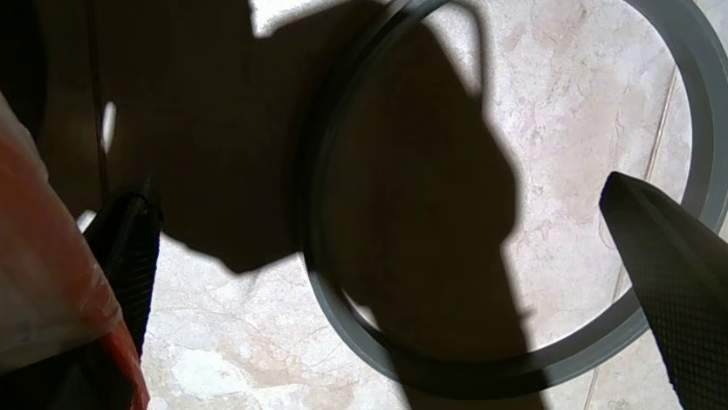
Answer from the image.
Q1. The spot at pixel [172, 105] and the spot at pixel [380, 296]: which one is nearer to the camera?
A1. The nearer one is the spot at pixel [172, 105].

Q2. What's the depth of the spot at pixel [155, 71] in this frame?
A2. I'd estimate 255 mm.

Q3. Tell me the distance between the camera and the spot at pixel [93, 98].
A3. Roughly 252 mm from the viewpoint.

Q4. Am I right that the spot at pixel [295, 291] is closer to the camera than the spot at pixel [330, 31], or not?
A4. no

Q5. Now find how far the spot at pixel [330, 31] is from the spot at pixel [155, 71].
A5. roughly 83 mm

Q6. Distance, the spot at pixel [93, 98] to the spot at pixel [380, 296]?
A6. Around 183 mm.

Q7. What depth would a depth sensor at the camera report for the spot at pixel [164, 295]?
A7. 295 mm or so.

